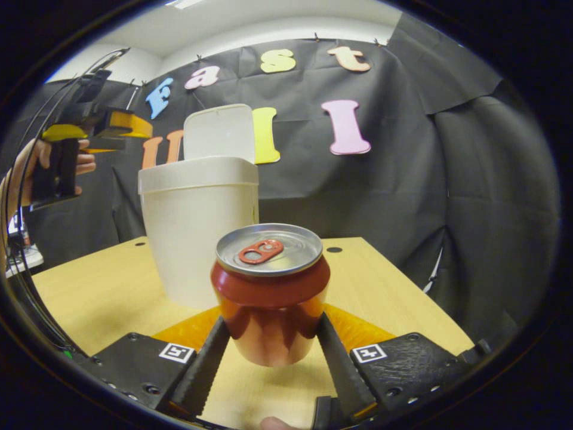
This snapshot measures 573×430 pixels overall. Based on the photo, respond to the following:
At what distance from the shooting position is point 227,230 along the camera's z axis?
281 millimetres

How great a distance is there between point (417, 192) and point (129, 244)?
1.380 m

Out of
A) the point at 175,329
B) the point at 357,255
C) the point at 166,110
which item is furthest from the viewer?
the point at 166,110

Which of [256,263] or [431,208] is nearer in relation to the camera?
[256,263]

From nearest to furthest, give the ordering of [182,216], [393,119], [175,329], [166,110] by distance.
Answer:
[175,329] → [182,216] → [393,119] → [166,110]

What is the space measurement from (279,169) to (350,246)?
44.7 centimetres

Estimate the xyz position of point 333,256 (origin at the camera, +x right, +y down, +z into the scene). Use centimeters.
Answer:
(14.9, 14.5, 56.7)

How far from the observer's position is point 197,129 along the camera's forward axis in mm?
416

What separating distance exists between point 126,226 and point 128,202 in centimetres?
18.1

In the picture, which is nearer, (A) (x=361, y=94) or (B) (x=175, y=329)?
(B) (x=175, y=329)

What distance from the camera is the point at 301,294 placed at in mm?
80

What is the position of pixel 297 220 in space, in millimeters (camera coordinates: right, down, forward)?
(46, 26, 788)

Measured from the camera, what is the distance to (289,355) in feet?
0.311

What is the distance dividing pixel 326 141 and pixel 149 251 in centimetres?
89.7

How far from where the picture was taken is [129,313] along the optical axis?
22.8 cm

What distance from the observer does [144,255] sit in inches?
22.92

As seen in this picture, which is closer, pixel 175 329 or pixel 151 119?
pixel 175 329

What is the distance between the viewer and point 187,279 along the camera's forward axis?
0.949ft

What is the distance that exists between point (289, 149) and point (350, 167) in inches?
10.27

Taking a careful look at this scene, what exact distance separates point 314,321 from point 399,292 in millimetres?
326

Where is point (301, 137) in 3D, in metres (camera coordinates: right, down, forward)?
(0.067, -0.373, 0.741)

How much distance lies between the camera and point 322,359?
17.5cm

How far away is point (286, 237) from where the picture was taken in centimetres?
10.7
